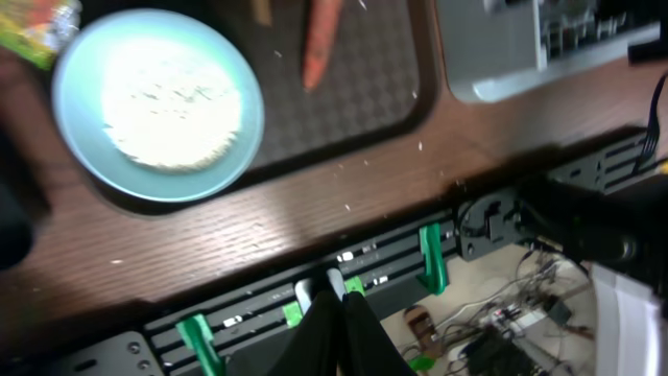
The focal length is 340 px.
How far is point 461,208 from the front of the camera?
34.2 cm

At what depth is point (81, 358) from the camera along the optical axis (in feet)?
0.862

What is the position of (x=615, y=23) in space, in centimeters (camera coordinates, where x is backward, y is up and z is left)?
(-32.9, 16.2, -27.3)

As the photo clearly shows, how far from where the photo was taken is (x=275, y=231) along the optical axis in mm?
312

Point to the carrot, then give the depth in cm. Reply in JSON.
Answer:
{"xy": [320, 42], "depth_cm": 26.1}

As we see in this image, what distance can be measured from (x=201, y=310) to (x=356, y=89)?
9.25 inches

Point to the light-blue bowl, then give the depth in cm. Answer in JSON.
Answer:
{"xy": [157, 104], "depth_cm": 24.1}

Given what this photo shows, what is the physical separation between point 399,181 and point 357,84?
4.09 inches

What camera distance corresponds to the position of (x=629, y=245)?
9.58 inches

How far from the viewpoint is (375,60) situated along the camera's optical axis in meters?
0.296

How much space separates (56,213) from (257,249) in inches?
6.09

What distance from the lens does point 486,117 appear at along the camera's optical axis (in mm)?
352

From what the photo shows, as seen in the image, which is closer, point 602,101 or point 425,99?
point 425,99

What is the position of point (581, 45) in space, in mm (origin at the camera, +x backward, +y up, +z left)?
(-328, 140, -240)

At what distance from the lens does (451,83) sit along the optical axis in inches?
12.63

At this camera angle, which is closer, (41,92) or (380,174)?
(41,92)

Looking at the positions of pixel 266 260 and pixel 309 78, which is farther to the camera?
pixel 266 260

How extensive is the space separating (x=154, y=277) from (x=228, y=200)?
91 millimetres

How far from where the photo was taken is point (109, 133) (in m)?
0.237
